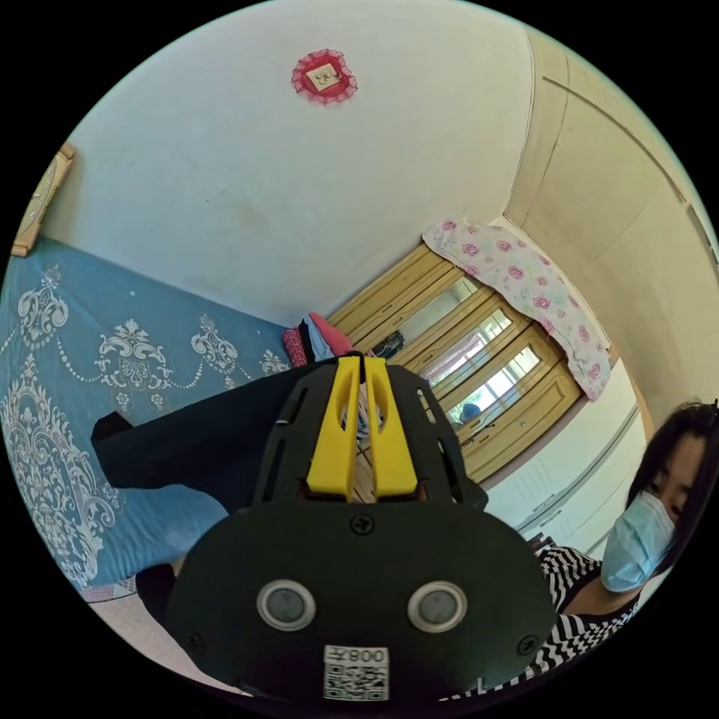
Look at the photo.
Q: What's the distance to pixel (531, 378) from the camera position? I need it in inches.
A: 52 in.
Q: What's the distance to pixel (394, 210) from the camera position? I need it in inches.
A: 47 in.
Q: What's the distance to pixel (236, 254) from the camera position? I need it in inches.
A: 34 in.
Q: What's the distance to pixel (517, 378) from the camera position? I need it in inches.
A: 53 in.
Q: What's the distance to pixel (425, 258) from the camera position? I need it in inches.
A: 63 in.
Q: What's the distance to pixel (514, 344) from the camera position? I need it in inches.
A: 54 in.
